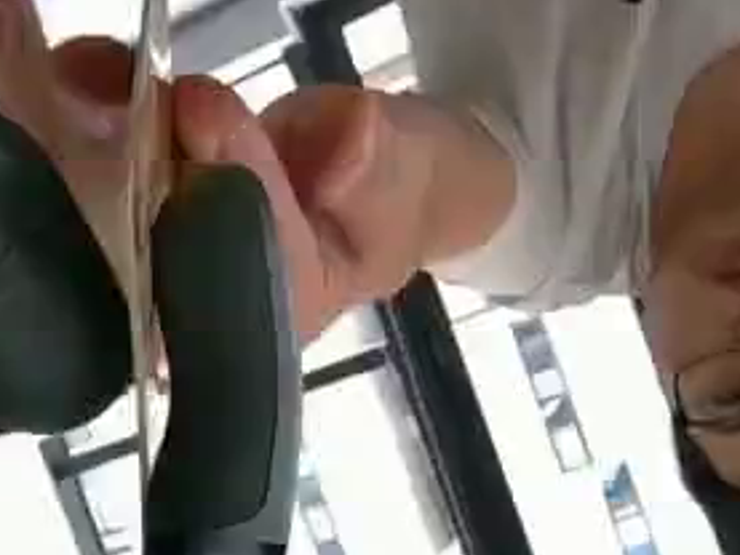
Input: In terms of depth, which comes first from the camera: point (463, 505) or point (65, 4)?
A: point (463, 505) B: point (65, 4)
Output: B: point (65, 4)
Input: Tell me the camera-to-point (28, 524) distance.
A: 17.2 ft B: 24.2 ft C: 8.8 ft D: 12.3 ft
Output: D: 12.3 ft
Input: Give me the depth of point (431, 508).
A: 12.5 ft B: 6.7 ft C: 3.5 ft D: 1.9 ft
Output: A: 12.5 ft
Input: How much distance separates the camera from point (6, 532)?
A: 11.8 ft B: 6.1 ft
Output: A: 11.8 ft
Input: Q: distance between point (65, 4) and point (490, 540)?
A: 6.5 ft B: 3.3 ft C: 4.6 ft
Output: A: 6.5 ft
